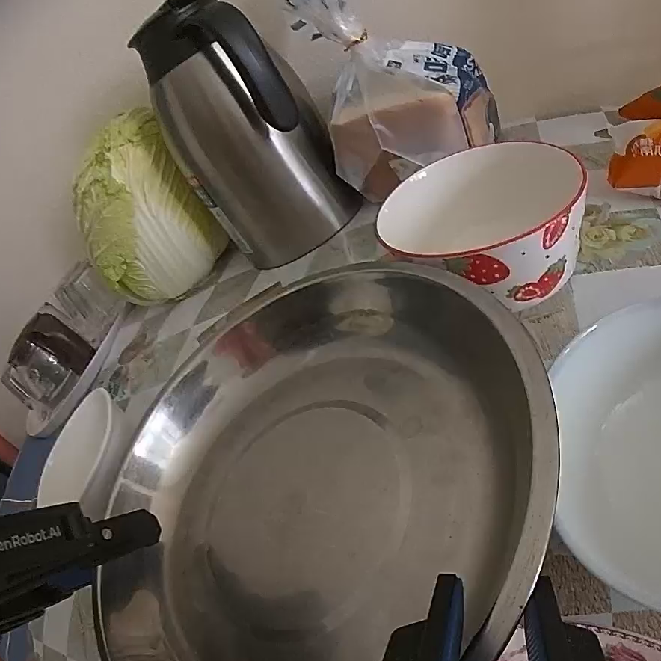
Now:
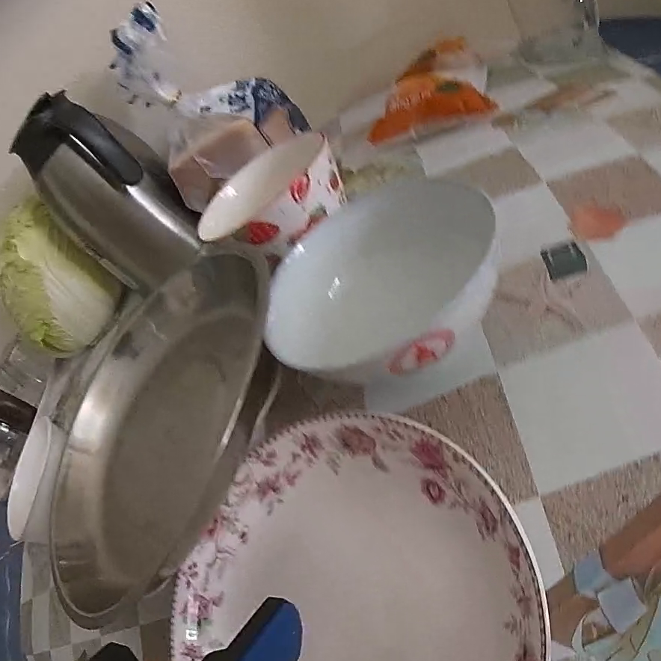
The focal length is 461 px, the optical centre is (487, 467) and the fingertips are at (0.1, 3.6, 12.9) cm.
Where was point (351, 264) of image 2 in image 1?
[636, 384]
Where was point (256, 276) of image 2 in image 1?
[504, 348]
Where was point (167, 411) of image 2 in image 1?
[293, 464]
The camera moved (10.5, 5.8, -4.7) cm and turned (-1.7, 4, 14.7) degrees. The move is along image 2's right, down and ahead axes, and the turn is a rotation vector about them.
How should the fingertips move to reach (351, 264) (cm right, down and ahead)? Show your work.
Same point in image 1: (636, 384)
Lens distortion: too large to triangulate
Depth ≈ 21.5 cm
Right of the camera ≈ -7.1 cm
Down from the camera ≈ -10.5 cm
From the fingertips = (right, down, depth) - fingertips = (-7.1, -10.5, 21.5) - (0.1, 3.6, 12.9) = (-7.2, -14.1, 8.6) cm
If I closed now, would that point be between the fingertips? no
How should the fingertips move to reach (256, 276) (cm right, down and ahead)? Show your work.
Same point in image 1: (504, 348)
Lens distortion: too large to triangulate
Depth ≈ 19.4 cm
Right of the camera ≈ -11.5 cm
Down from the camera ≈ -9.5 cm
From the fingertips = (right, down, depth) - fingertips = (-11.5, -9.5, 19.4) - (0.1, 3.6, 12.9) = (-11.6, -13.1, 6.5) cm
If I closed now, would that point be between the fingertips? no
